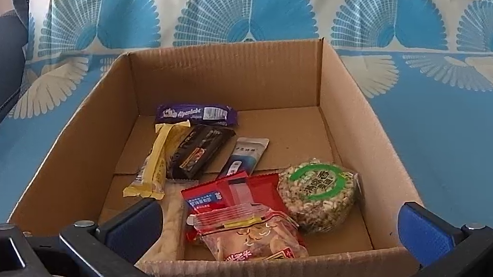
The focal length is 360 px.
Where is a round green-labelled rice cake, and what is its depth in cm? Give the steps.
Pixel: (317, 195)
Opposite edges: (285, 207), (357, 183)
Size in pixels = √((357 − 285)² + (207 − 183)²) = 76 px
True size ≈ 6.9 cm
Depth = focal length × true size / size in pixels = 360 × 6.9 / 76 = 32.7 cm
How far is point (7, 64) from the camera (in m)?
0.565
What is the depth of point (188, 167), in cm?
38.5
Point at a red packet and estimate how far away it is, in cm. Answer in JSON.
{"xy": [231, 195], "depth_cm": 30.5}
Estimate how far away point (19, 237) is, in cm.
7.5
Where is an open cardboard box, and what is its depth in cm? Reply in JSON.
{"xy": [361, 103], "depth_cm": 32.6}
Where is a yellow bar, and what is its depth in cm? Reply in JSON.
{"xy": [158, 166], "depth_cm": 33.3}
